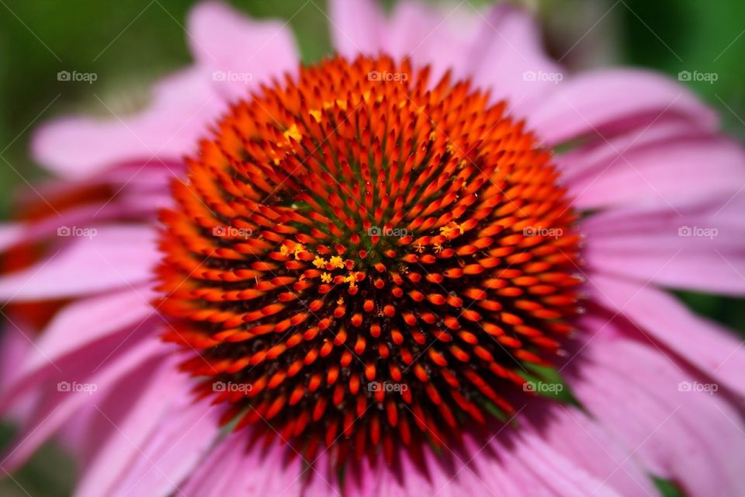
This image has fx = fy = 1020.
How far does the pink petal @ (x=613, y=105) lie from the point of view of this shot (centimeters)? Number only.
9.1
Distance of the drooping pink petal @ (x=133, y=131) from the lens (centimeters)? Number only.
9.8
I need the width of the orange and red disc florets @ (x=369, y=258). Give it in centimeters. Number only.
3.2
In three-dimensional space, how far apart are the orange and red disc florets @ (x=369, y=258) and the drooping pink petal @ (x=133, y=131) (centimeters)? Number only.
3.4
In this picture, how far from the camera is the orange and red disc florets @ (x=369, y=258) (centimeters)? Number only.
7.6
